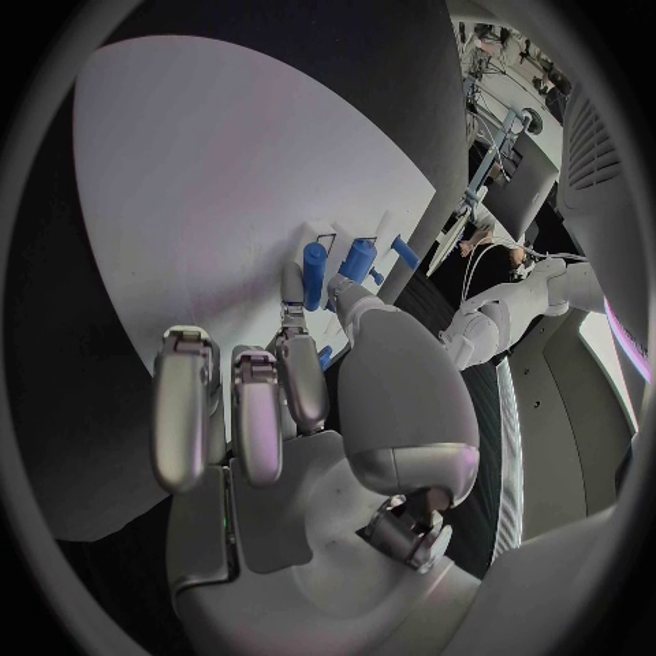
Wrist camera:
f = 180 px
deeper object, point [215, 291] vs point [209, 211]: point [215, 291]
point [212, 253] range from camera: 3 inches
camera range to point [453, 291]: 82 inches
